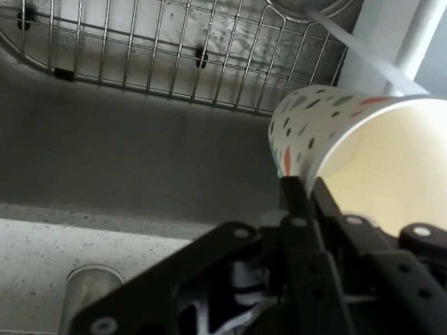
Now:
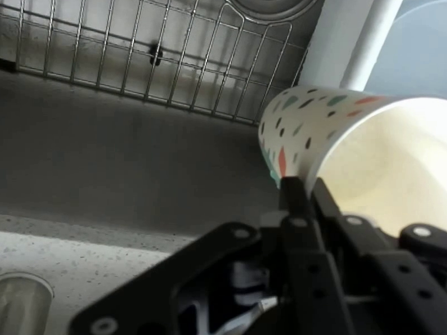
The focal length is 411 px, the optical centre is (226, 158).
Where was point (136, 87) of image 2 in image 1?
[183, 90]
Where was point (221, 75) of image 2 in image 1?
[264, 74]
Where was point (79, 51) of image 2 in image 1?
[130, 58]
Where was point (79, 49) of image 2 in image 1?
[130, 56]
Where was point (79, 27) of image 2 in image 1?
[131, 35]
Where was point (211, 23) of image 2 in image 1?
[253, 25]
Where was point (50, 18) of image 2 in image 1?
[104, 28]
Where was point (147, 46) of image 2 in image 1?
[193, 50]
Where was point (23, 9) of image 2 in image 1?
[80, 21]
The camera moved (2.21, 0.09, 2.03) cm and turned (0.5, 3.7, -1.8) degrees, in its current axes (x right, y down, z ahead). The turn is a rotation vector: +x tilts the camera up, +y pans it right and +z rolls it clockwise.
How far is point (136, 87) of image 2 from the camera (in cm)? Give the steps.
In image 1: (183, 90)
Lens distortion: small
Corrected for the turn = (183, 90) rotated by (-0.5, -3.7, 1.8) degrees = (158, 91)
Shift in x = 158 − 136 = 22 px
Pixels from centre = 158 − 226 = -68 px
Depth = (focal length × move right − pixels from centre × move ahead) / shift = (411 × 2.21 − (-68) × 2.03) / 22 = (908.31 − (-138.04)) / 22 = 1046.35 / 22 = 47.6 cm
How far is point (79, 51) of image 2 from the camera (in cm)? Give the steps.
In image 1: (130, 58)
Lens distortion: small
Corrected for the turn = (130, 58) rotated by (-0.5, -3.7, 1.8) degrees = (105, 57)
Shift in x = 105 − 79 = 26 px
Pixels from centre = 105 − 226 = -121 px
Depth = (focal length × move right − pixels from centre × move ahead) / shift = (411 × 2.21 − (-121) × 2.03) / 26 = (908.31 − (-245.63)) / 26 = 1153.94 / 26 = 44.4 cm
